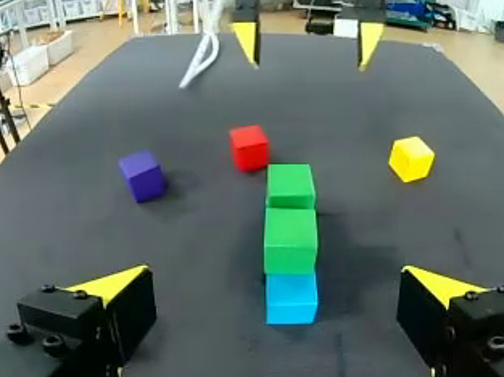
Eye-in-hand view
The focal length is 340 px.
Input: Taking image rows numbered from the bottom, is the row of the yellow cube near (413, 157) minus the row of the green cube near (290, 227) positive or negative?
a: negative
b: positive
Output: b
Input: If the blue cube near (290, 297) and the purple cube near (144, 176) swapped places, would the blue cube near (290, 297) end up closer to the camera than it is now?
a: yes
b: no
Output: b
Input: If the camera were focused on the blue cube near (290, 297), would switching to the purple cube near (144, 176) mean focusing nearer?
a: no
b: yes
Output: a
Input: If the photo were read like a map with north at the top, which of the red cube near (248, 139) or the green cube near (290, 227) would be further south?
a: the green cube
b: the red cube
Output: a
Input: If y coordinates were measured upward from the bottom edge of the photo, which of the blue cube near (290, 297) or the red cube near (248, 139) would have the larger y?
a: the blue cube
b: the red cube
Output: b
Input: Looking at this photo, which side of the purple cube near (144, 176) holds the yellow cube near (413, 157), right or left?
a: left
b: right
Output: b
